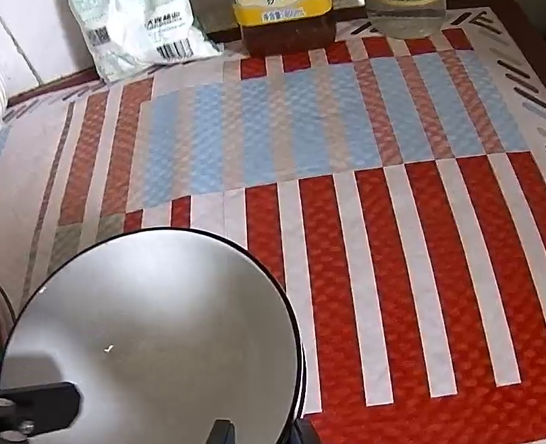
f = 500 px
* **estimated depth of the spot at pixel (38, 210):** 13.6 inches.
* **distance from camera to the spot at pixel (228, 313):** 6.4 inches.
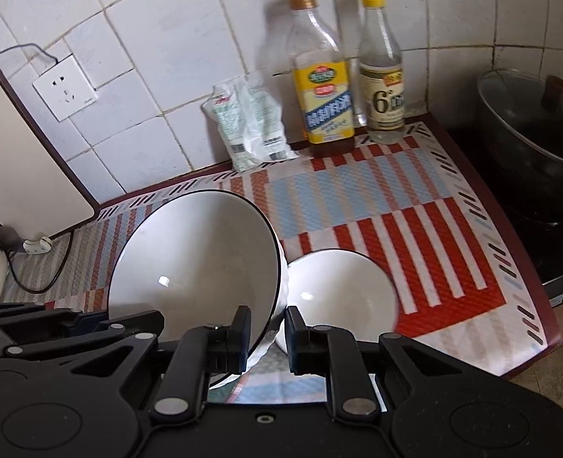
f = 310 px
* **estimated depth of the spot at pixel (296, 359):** 3.8 inches.
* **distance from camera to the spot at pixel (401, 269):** 14.3 inches.
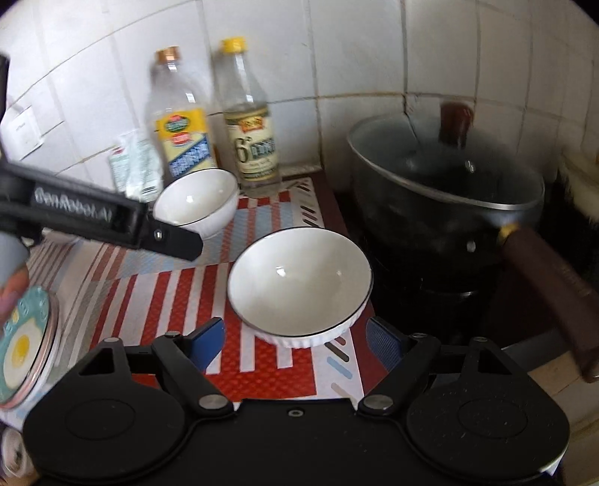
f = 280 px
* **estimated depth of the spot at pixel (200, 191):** 15.0 inches.
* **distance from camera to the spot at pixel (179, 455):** 1.6 inches.
